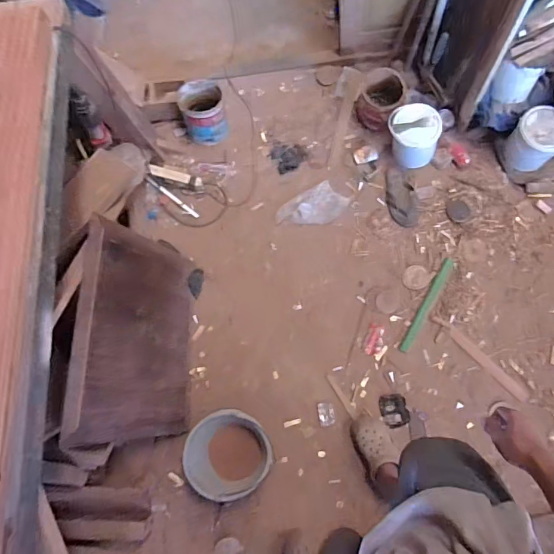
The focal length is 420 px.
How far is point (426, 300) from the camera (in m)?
1.557
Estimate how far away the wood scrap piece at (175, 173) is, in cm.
175.3
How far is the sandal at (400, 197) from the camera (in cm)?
172.8
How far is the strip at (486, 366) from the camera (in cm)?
148.9
